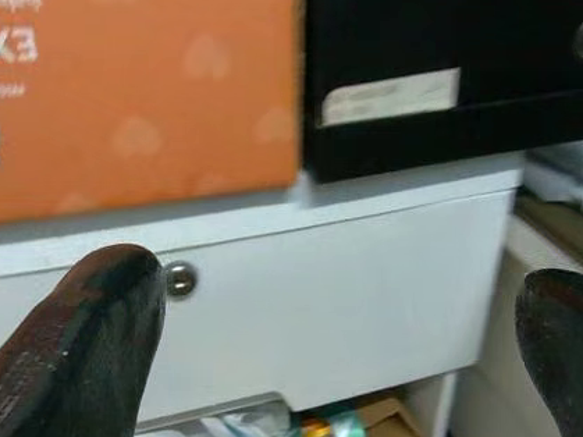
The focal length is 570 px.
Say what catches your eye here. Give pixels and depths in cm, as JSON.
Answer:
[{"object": "small shiny metal knob", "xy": [178, 280], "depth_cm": 31.9}]

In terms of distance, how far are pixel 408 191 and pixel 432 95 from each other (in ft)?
0.205

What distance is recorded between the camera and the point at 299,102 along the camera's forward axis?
0.941ft

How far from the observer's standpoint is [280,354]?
370 millimetres

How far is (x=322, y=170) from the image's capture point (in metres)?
0.302

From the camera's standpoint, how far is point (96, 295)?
75 mm

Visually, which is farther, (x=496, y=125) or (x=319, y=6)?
(x=496, y=125)

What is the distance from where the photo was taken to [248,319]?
1.142 feet

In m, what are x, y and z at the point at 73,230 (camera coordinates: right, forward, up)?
(-0.109, 0.286, -0.006)

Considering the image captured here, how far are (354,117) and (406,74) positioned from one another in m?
0.033

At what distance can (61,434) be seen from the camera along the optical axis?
0.199ft

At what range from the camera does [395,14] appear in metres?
0.269

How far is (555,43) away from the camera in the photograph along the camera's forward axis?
0.966 feet

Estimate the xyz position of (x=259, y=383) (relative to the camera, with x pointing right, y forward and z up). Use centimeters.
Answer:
(-2.2, 37.8, -11.2)

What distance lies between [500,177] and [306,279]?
13.5 centimetres

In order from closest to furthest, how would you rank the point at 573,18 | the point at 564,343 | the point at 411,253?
the point at 564,343 → the point at 573,18 → the point at 411,253

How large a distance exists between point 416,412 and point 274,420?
0.430 feet

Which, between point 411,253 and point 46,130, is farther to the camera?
point 411,253
